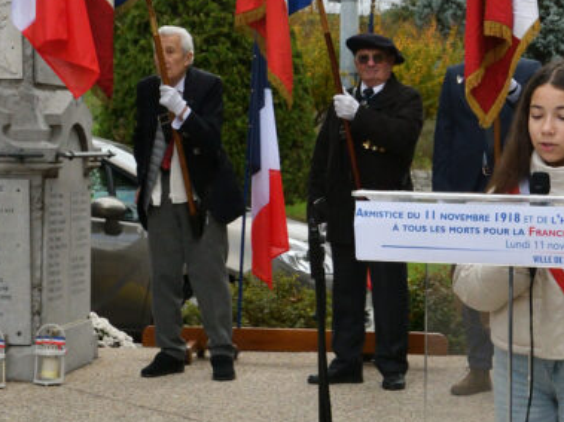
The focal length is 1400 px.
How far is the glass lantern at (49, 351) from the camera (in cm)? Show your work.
Endpoints: (51, 323), (48, 386)
Actual size: about 36.1 cm
Apparent size = sqrt((51 - 48)^2 + (386 - 323)^2) = 63 px
Depth = focal length * actual size / apparent size = 1400 * 36.1 / 63 = 802.2 cm
